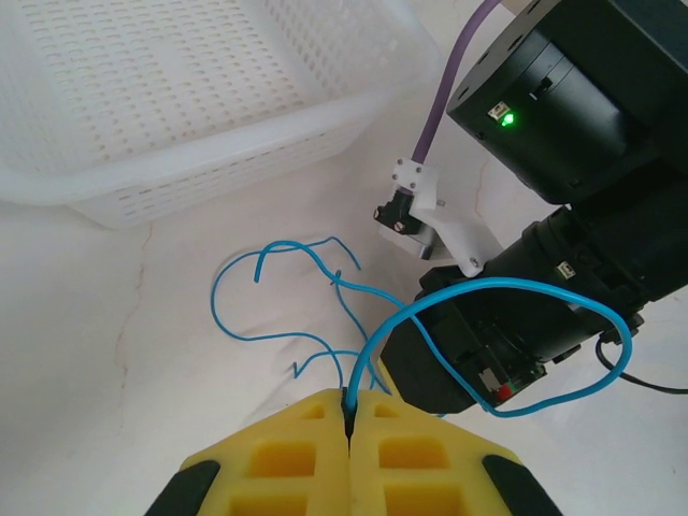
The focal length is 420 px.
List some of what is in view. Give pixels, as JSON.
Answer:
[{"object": "blue cable", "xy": [505, 283]}]

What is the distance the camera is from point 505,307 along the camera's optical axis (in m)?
0.19

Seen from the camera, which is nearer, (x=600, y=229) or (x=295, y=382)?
(x=600, y=229)

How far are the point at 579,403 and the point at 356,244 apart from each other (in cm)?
19.9

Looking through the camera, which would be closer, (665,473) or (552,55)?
(552,55)

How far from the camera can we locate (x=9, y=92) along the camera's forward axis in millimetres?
304

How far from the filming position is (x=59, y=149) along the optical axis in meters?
0.29

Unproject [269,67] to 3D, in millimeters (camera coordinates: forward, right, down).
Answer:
(366, -66, -165)

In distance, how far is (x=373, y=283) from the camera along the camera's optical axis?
0.31 meters

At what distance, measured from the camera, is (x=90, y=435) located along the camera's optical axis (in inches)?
8.95

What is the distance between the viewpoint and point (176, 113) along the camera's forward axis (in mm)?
324

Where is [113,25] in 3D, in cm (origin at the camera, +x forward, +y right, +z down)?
(34.7, -19.2, -19.2)

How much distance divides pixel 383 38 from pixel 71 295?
263mm

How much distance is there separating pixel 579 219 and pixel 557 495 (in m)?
0.20

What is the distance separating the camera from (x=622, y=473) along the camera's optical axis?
288 millimetres

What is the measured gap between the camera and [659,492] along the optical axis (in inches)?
11.33

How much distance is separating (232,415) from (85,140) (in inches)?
8.54

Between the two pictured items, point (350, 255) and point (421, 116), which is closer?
point (350, 255)
